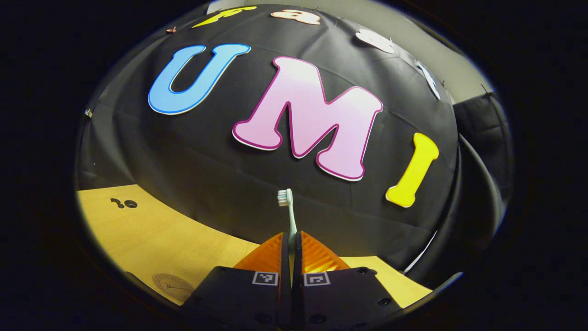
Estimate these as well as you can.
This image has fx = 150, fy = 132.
### Depth of pixel (x=232, y=248) from the viewer?
About 0.331 m.

### How far away from the viewer does pixel (x=216, y=139) sit?
About 0.316 m.

### Compute the depth of pixel (x=383, y=249) in camera coordinates.
About 0.449 m.

### which one is more distant pixel (x=373, y=100) or the toothbrush at pixel (x=293, y=227)
Pixel (x=373, y=100).

### Estimate how far from the lens pixel (x=307, y=108) is.
About 0.332 m.

### distance camera pixel (x=270, y=137)
About 0.332 m.

### What depth would a depth sensor at the camera report for pixel (x=366, y=160)?
About 0.371 m.

